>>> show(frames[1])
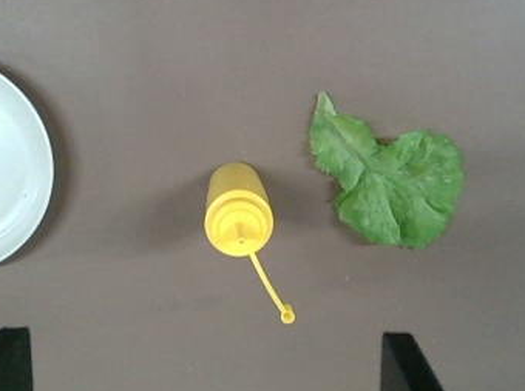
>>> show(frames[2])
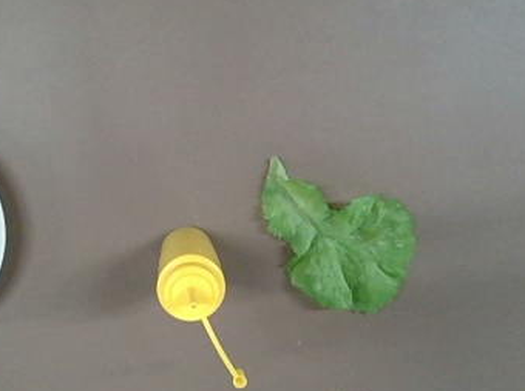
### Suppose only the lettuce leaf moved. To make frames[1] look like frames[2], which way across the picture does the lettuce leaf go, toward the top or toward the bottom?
Toward the bottom

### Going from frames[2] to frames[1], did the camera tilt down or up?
Down

